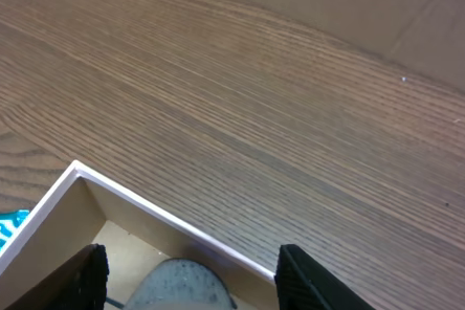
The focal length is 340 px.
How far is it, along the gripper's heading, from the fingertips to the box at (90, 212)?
about 0.100 m
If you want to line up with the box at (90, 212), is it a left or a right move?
left
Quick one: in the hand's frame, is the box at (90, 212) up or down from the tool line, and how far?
0.057 m down
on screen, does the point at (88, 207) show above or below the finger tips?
above
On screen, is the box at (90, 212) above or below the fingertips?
above
